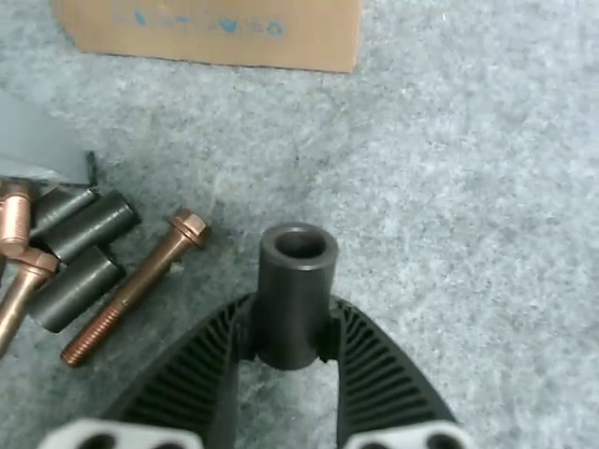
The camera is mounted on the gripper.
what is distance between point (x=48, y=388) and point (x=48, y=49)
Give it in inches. That's roughly 7.2 inches.
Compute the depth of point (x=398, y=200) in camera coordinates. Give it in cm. Maybe 18.2 centimeters.
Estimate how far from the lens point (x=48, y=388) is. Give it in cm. Close to 15.8 centimeters.
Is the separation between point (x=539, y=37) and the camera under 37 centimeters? Yes.
